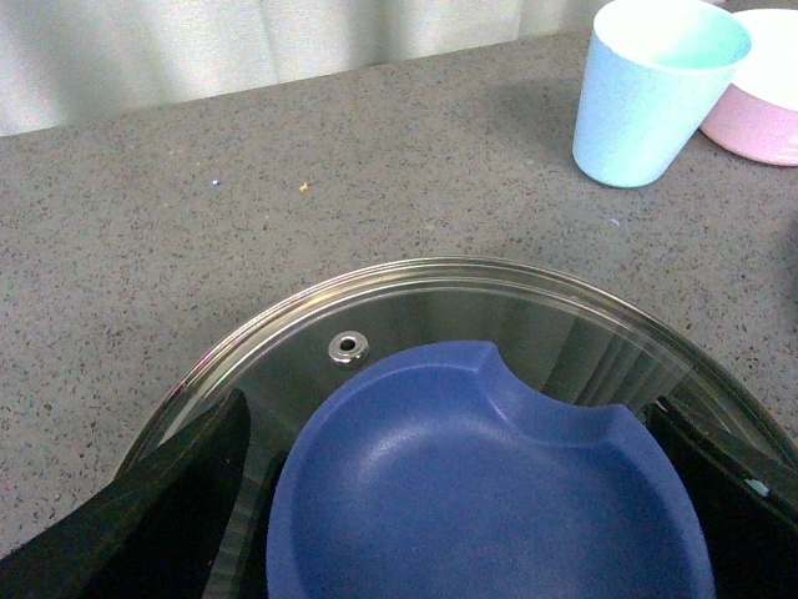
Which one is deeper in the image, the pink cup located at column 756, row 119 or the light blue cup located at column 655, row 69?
the pink cup
